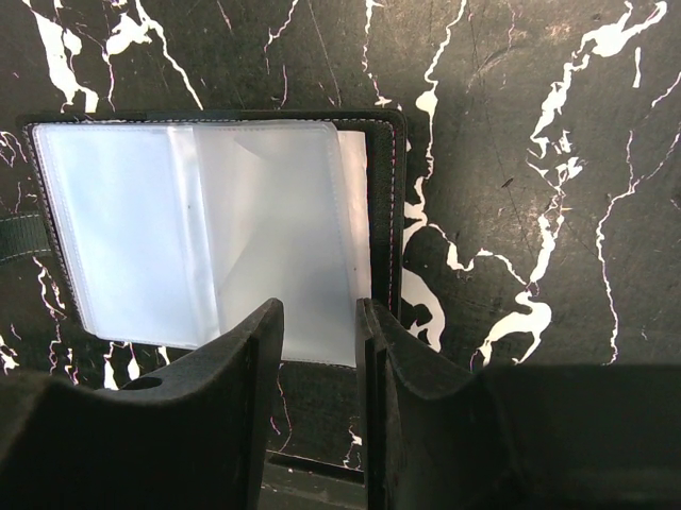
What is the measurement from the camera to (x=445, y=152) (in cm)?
14.7

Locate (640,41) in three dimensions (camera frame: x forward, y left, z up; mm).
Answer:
(125, -90, 65)

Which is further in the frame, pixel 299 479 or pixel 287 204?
pixel 299 479

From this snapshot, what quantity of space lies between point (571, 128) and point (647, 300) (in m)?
0.071

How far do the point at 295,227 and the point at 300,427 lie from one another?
0.359 feet

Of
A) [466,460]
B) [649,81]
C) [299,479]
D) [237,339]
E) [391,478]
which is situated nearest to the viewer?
[466,460]

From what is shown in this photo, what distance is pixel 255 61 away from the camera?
0.147 m

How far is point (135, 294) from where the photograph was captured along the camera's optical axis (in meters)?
0.181

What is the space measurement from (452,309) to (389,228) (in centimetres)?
4.4

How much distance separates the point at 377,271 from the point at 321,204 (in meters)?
0.034

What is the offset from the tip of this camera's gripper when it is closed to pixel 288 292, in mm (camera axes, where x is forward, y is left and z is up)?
(17, 13, 3)

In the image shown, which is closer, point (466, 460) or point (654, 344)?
point (466, 460)

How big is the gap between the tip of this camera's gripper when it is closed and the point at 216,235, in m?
0.050

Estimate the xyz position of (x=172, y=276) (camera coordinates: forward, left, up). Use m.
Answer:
(0.175, 0.070, -0.007)

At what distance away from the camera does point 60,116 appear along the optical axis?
16.9 centimetres

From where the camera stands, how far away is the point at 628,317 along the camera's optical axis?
156mm

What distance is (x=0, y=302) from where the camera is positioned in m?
0.214

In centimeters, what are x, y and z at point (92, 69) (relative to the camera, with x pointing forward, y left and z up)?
(16.0, 9.6, 7.3)

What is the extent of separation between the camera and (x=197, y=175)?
0.157 meters

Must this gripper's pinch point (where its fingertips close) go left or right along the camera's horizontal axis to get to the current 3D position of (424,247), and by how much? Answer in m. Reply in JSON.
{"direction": "right", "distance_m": 0.040}

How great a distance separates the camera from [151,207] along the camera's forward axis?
16.5 centimetres

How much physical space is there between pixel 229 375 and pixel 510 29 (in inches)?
5.12

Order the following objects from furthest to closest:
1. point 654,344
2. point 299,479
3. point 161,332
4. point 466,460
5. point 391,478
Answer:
1. point 299,479
2. point 161,332
3. point 654,344
4. point 391,478
5. point 466,460

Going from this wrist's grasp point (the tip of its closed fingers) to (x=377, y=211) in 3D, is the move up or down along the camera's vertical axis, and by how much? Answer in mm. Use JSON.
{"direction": "up", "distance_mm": 34}

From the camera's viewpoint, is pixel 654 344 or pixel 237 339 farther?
pixel 654 344

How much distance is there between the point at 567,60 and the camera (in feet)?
0.426

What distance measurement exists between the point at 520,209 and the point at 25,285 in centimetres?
23.2
